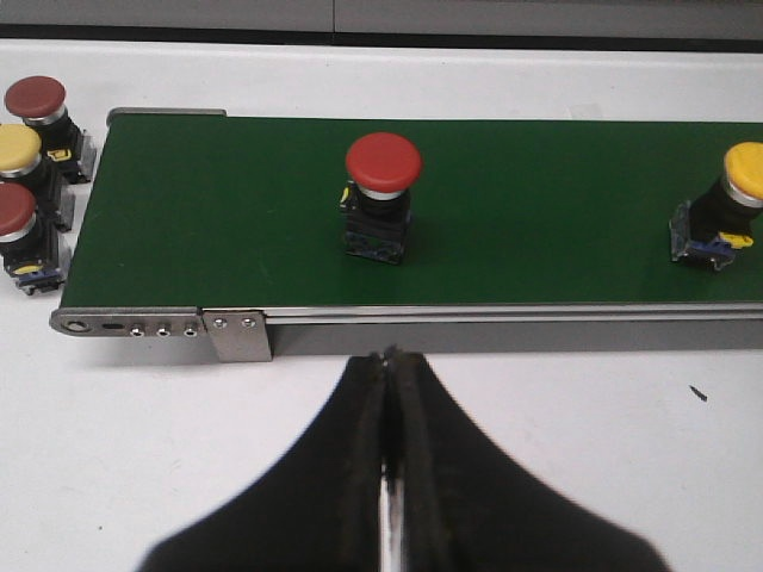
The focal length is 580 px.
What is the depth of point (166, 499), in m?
0.33
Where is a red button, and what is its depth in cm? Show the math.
Position in the image: (383, 161)
Opposite edges: (346, 162), (421, 162)
Span in pixels = 421 − 346 = 75 px
Physical span ≈ 3.8 cm
Depth = focal length × physical span / span in pixels = 580 × 3.8 / 75 = 29.4 cm
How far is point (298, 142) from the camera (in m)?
0.40
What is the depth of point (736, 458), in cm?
36.7
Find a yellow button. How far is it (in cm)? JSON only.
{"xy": [745, 155], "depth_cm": 31.0}
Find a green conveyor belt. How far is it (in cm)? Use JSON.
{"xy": [212, 211], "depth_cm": 36.0}
